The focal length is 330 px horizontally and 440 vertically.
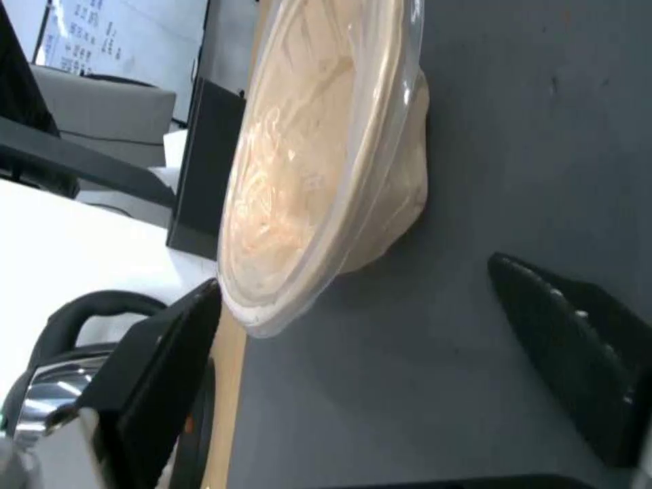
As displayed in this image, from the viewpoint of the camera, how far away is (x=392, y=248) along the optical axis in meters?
0.167

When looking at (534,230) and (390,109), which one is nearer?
(390,109)

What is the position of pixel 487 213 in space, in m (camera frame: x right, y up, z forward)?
(0.061, 0.010, 0.124)

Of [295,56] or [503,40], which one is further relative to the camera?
[295,56]

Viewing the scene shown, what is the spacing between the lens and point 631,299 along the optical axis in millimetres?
84

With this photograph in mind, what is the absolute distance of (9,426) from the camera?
0.350 m

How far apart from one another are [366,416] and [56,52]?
105.93 inches

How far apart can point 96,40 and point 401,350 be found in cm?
271.2

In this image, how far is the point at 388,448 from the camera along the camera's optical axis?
0.467 feet

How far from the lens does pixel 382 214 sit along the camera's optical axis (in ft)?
0.429

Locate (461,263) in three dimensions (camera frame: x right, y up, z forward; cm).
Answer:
(5.4, -0.5, 13.0)

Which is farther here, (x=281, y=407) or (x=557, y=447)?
(x=281, y=407)

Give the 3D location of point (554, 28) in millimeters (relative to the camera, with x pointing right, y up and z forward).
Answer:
(81, 59, 116)

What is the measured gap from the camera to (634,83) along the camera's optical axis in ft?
0.301

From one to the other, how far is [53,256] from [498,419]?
619 millimetres

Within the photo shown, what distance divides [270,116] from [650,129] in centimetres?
17.4

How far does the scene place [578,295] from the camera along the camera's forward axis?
85 mm

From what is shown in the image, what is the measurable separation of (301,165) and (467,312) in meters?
0.109

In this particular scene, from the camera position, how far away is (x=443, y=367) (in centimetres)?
12.7

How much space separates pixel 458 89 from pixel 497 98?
2.2 centimetres

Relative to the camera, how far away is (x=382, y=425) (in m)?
0.149

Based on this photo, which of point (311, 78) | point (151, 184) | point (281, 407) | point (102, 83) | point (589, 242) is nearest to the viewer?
point (589, 242)

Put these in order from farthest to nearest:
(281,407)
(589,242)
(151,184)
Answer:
(151,184) → (281,407) → (589,242)
